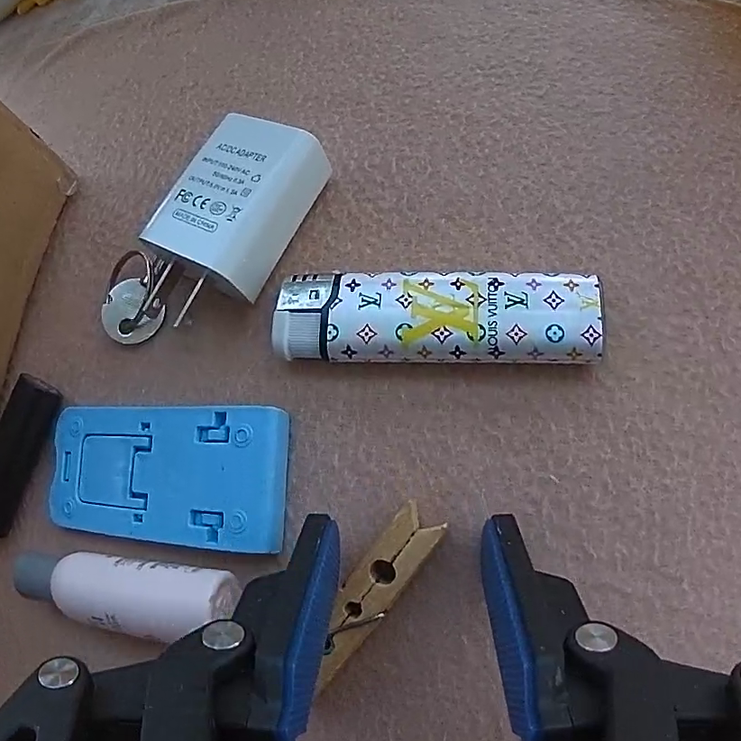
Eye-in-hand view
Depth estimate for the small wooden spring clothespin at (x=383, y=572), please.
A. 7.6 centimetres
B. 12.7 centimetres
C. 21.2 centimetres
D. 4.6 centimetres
B. 12.7 centimetres
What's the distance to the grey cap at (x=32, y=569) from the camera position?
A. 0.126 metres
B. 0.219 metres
A. 0.126 metres
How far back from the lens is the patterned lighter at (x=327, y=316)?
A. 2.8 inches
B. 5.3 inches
B. 5.3 inches
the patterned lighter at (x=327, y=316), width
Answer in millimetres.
22 millimetres
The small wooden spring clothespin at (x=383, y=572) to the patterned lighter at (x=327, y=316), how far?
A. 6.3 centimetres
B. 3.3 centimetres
A. 6.3 centimetres
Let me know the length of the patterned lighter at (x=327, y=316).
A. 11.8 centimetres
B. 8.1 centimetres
B. 8.1 centimetres
